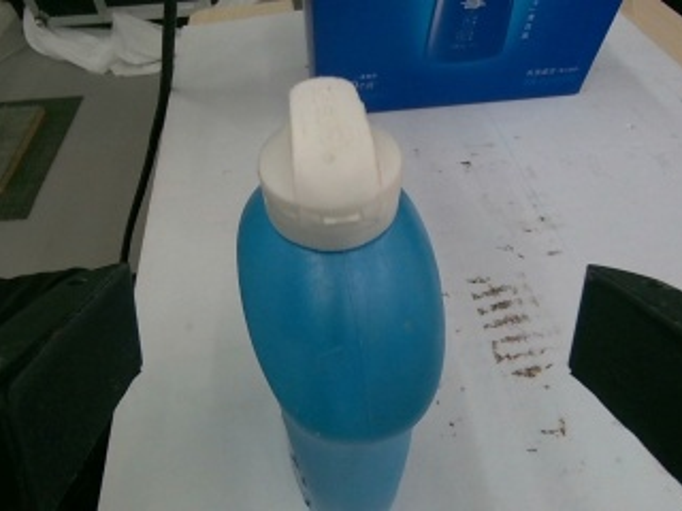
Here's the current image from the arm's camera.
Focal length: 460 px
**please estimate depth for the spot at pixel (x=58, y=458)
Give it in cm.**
6.3 cm

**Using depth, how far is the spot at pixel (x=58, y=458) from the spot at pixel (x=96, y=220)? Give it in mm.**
1333 mm

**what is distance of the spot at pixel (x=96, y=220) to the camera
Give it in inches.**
48.4 in

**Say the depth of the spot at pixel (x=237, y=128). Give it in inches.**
16.3 in

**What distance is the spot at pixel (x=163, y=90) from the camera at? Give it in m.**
0.455 m

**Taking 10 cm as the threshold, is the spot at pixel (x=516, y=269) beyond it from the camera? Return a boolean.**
True

